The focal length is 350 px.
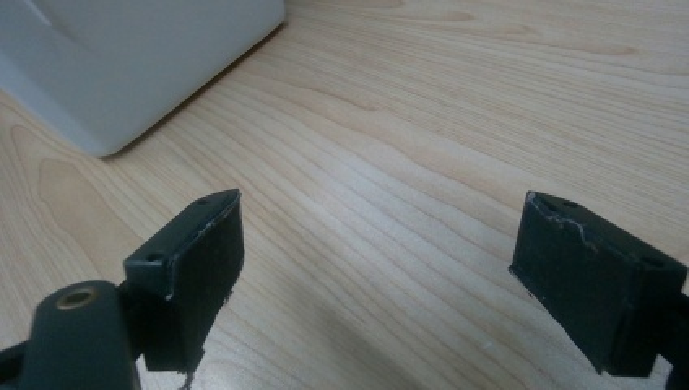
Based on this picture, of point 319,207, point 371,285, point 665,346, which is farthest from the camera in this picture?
point 319,207

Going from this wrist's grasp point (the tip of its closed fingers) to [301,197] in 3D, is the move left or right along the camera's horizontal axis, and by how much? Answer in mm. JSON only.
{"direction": "left", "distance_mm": 27}

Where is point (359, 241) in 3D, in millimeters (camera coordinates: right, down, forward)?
(6, 18, 137)

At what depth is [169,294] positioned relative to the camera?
6.3 centimetres

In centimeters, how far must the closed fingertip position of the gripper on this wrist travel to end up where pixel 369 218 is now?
3.0

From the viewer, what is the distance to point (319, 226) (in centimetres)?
14.4

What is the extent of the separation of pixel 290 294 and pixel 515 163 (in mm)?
104

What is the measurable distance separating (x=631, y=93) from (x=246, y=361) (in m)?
0.19

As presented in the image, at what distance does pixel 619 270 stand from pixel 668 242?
0.08 meters

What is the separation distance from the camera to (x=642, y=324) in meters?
0.06

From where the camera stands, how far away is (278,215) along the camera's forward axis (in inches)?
5.94

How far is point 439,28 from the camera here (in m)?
0.21

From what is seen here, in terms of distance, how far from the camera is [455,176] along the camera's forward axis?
5.76 inches

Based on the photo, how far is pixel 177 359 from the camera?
0.07 metres

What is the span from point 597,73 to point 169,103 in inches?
8.74

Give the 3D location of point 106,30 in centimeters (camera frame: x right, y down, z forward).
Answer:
(-10.9, -7.6, 16.1)

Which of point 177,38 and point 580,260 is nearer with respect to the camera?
point 580,260

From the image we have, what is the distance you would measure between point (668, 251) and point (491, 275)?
2.23 inches

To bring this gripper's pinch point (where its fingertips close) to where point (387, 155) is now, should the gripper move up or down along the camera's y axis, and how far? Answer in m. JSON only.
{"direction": "up", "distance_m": 0.024}

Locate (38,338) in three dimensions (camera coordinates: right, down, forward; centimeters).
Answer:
(-4.4, 2.1, 5.1)

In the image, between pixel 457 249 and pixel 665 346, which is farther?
pixel 457 249

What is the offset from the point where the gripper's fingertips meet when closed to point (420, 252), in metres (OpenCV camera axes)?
(0.019, 0.015, 0.017)

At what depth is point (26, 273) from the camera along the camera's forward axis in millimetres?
157

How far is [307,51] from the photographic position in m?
0.22

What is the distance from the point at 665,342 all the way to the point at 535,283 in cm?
2.7

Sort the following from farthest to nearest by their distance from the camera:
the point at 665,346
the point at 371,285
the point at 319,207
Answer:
the point at 319,207, the point at 371,285, the point at 665,346

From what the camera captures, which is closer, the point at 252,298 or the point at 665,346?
the point at 665,346
